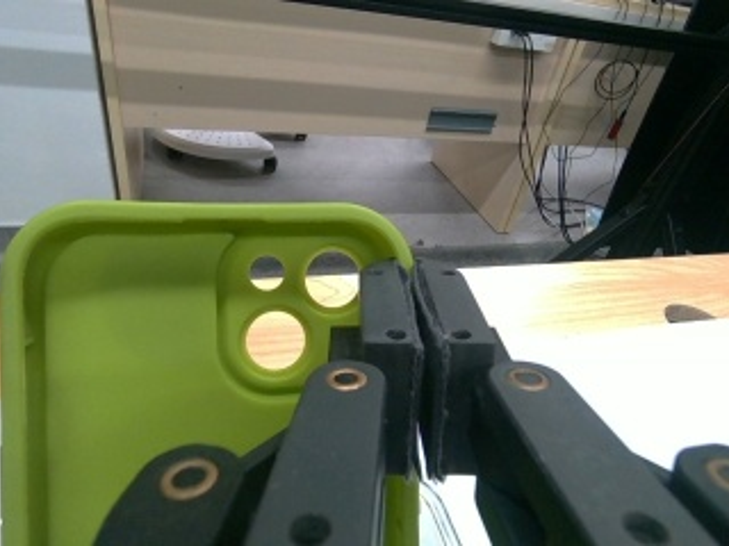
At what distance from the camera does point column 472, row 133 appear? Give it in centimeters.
Close to 146cm.
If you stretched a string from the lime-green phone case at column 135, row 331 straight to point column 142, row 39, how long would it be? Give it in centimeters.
roughly 116cm
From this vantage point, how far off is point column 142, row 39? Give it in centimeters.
It's about 106cm away.
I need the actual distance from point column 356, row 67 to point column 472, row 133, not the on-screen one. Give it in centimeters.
About 42cm, straight-line.
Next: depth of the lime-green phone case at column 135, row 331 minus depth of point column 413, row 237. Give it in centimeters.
Approximately -149cm.
